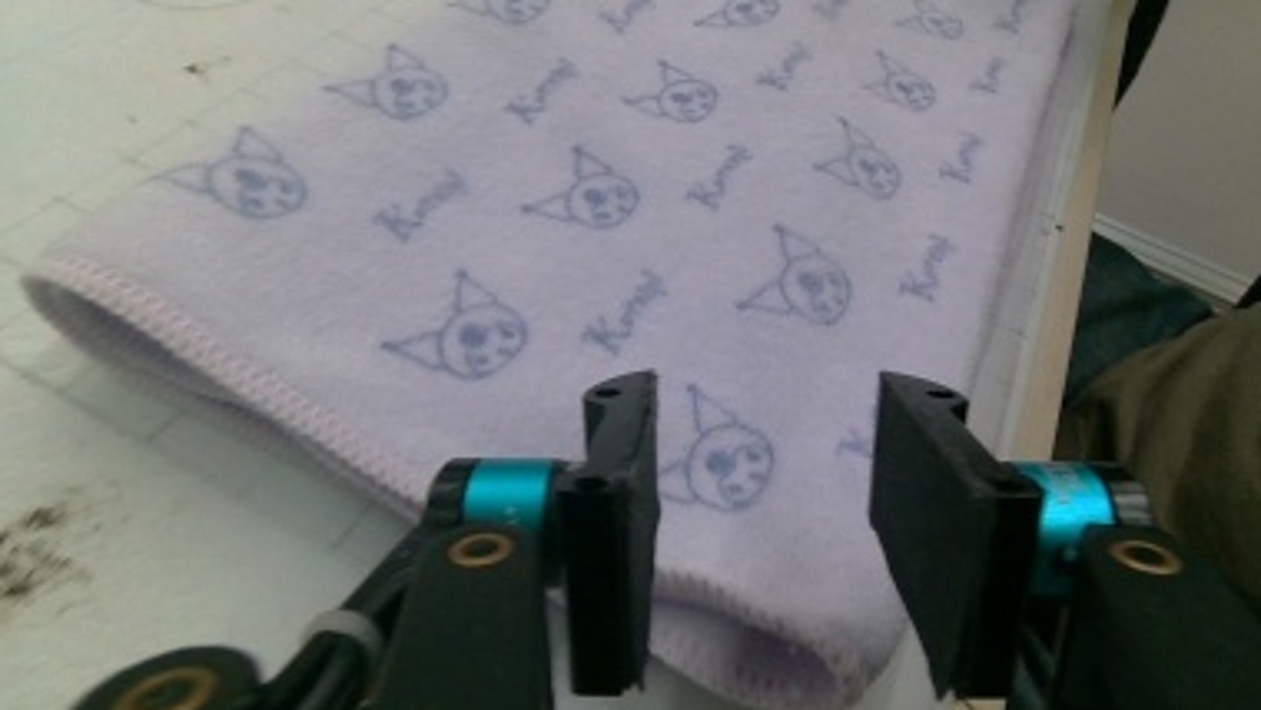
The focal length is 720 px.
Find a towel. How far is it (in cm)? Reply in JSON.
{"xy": [595, 190], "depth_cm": 19.2}
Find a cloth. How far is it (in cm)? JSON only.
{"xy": [1246, 416], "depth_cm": 24.7}
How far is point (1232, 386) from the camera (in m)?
0.27
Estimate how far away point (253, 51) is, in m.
0.22
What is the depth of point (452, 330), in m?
0.16
